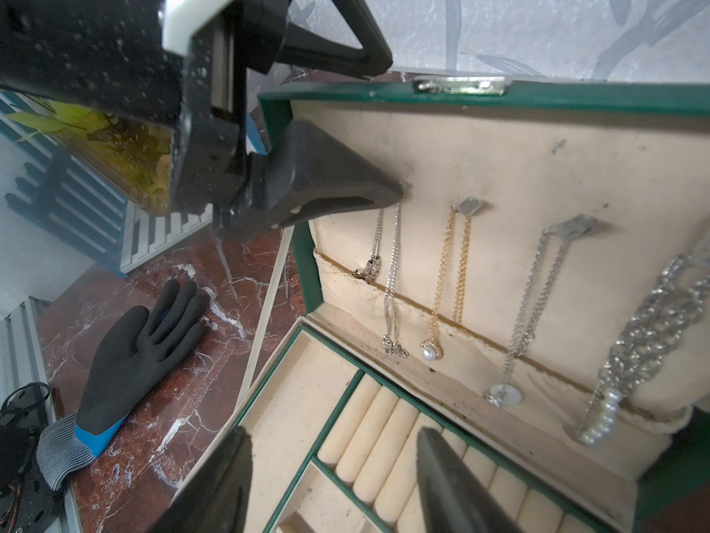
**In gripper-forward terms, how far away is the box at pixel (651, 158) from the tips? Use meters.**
0.039 m

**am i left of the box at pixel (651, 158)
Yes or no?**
Yes

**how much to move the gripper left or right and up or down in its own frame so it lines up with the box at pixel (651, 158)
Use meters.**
0.101 m to the right / 0.075 m up

